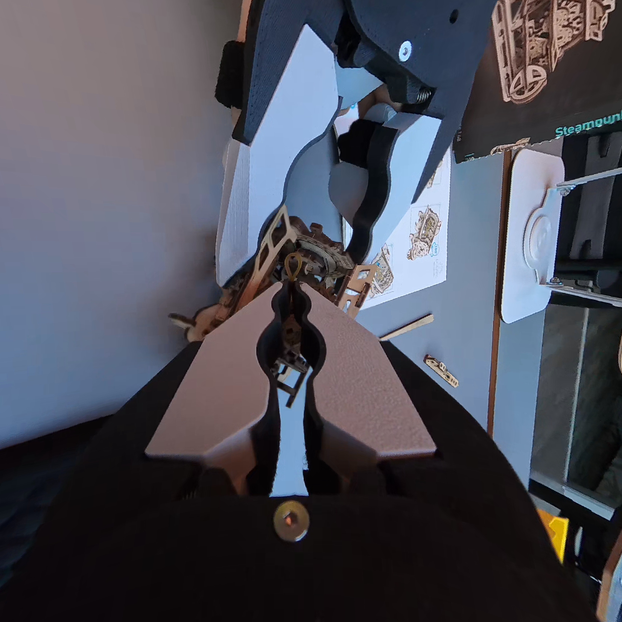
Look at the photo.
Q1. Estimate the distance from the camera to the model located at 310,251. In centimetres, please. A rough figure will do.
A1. 16

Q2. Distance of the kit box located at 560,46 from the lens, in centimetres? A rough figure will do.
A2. 24

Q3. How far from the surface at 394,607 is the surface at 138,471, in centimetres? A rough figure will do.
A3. 5

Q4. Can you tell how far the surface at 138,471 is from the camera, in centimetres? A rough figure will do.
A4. 6

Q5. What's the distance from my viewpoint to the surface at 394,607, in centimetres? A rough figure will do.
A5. 4

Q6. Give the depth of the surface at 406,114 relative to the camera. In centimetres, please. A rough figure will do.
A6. 14

